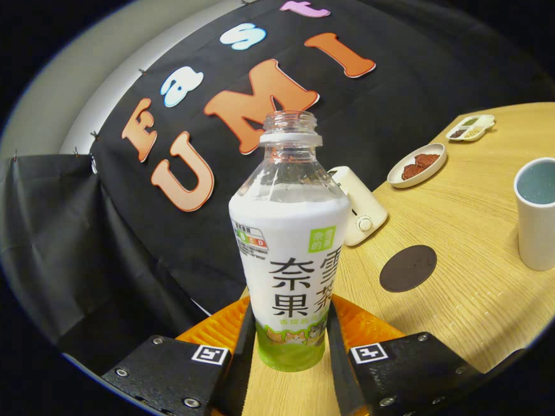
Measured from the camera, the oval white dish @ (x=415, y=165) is 0.503 m away.
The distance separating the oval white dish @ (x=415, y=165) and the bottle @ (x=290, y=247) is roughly 0.604 m.
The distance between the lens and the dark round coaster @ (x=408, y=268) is 0.241 m.
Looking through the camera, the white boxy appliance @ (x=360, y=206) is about 0.378 m away.
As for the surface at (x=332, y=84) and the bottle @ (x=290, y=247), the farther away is the surface at (x=332, y=84).
